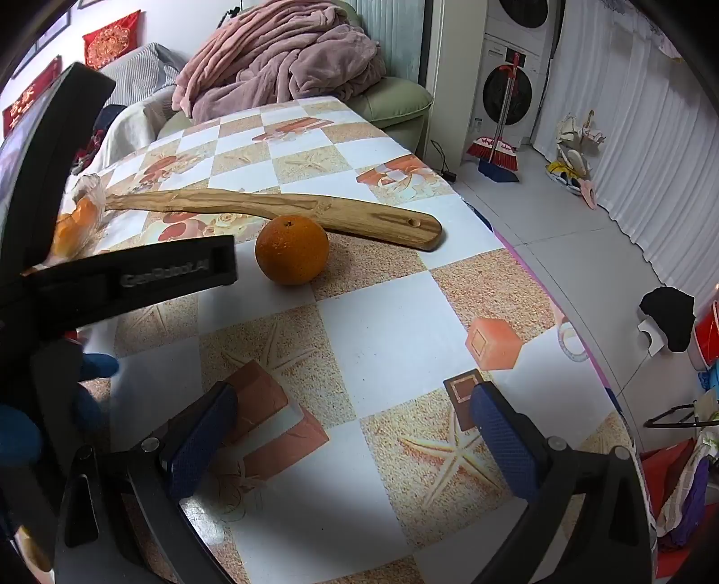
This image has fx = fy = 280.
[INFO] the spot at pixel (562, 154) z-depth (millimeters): 1324
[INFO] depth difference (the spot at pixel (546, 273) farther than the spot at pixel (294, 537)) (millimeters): 854
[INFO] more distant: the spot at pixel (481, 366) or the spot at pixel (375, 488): spot at pixel (481, 366)
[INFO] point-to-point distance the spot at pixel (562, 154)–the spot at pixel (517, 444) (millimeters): 2235
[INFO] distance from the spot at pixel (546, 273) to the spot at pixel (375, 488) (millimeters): 1173
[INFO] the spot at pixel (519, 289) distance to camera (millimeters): 141
